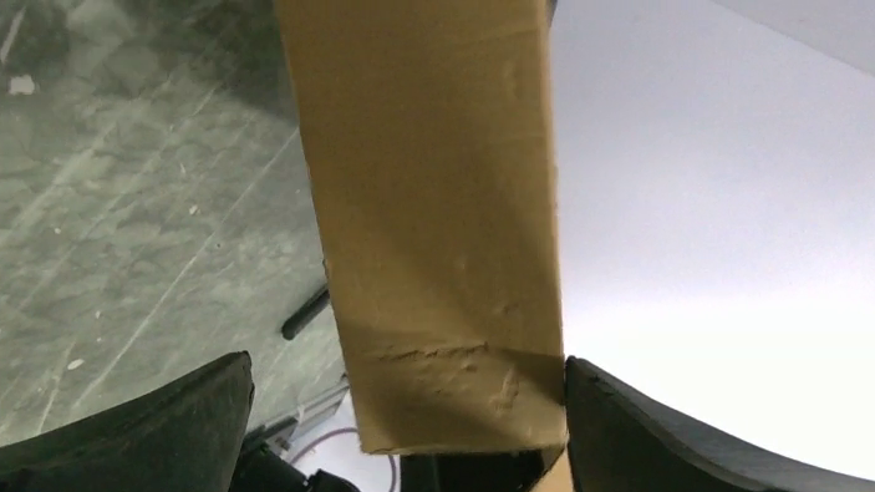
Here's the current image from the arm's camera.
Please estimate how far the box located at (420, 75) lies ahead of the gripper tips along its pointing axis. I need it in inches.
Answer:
roughly 1.3 in
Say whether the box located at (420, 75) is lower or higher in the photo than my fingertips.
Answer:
higher
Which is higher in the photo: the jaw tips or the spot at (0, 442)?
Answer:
the jaw tips
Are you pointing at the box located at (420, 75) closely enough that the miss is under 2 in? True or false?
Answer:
false
